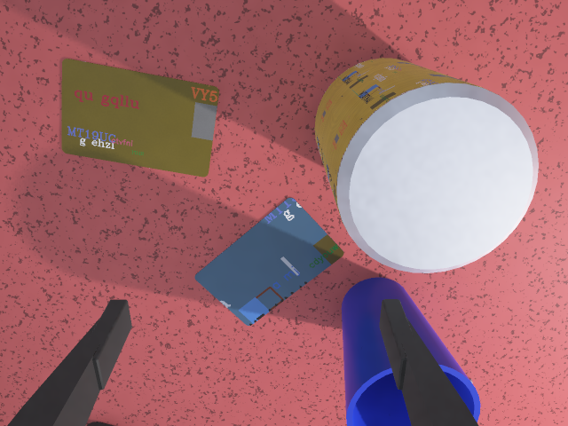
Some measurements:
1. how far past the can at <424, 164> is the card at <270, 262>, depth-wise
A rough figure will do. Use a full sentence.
Along the optical axis, the card at <270, 262> lies beyond the can at <424, 164> by 0.14 metres.
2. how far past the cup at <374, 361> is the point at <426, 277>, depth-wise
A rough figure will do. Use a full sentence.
Along the optical axis, the point at <426, 277> lies beyond the cup at <374, 361> by 0.08 metres.
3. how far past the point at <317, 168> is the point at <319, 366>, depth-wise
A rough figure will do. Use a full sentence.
Along the optical axis, the point at <319, 366> lies beyond the point at <317, 168> by 0.06 metres.
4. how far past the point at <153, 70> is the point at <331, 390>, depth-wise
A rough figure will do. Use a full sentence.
Along the optical axis, the point at <331, 390> lies beyond the point at <153, 70> by 0.09 metres.
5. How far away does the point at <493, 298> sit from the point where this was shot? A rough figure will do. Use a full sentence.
The distance between the lens and the point at <493, 298> is 0.32 metres.
